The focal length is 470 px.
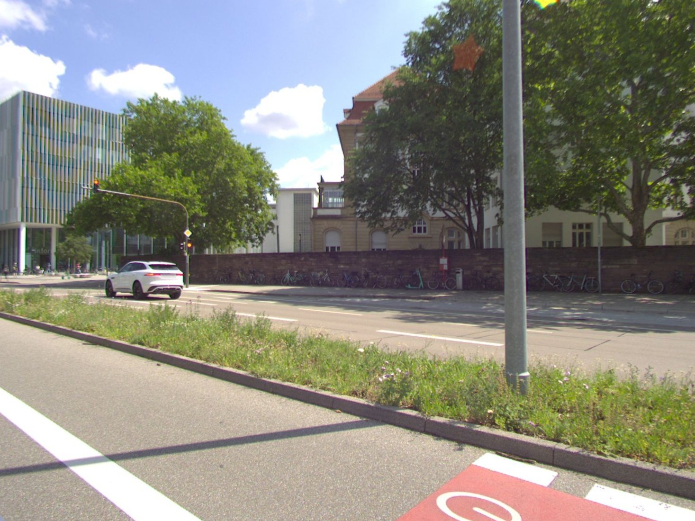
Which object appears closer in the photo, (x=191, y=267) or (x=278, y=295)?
(x=278, y=295)

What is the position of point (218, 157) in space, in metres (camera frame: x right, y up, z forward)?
(-10.24, 8.00, 37.11)

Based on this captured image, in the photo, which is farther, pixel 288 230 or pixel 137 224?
pixel 288 230

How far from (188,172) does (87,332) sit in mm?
30404

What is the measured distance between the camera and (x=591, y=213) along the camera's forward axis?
30.5 meters

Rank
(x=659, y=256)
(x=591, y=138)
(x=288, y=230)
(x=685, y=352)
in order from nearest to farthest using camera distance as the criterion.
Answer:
(x=685, y=352), (x=591, y=138), (x=659, y=256), (x=288, y=230)

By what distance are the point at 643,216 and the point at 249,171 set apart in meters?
28.1

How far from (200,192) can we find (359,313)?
24.9m

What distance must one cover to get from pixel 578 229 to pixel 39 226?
259ft

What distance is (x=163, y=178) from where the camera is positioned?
116 feet

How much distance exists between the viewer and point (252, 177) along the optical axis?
1559 inches

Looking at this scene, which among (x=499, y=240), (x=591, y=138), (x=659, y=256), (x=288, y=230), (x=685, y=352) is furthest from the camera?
(x=288, y=230)

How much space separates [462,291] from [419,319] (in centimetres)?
1202

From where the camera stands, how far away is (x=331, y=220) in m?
47.2

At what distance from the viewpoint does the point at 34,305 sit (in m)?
12.5

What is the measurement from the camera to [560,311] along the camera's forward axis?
17.6 m

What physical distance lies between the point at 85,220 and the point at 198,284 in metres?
9.96

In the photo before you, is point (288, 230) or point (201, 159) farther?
point (288, 230)

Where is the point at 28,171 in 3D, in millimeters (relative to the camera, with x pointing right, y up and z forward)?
(-49894, 13485, 72221)

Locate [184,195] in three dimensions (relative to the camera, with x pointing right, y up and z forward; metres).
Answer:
(-11.74, 4.51, 33.55)

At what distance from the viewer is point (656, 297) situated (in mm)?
20410

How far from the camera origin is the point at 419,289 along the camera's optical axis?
26613 mm

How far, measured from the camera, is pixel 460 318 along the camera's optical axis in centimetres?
1478
